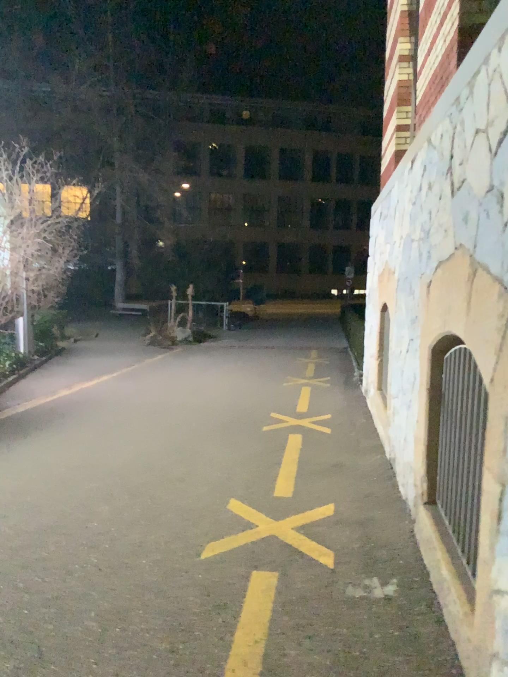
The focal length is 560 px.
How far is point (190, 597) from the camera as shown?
9.61 ft

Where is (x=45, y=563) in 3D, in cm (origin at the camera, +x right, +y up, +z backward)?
(-123, -137, -330)

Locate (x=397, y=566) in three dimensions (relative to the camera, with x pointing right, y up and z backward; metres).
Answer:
(0.84, -1.37, -3.26)

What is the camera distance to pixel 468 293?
2457 mm

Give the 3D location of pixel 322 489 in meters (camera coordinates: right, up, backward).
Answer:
(0.56, -1.26, -4.46)

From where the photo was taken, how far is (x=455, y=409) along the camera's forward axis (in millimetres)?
2734

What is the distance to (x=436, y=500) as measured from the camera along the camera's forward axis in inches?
123

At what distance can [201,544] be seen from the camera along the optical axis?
3539mm

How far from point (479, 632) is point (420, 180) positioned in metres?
2.68

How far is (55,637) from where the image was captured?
2.60 meters

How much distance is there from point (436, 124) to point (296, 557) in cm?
268

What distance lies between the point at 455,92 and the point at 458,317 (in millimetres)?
1003

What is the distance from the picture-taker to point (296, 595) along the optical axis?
9.64 ft

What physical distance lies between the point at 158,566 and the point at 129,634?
2.09 feet

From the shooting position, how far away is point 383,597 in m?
2.92

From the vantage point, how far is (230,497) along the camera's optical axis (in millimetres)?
4344
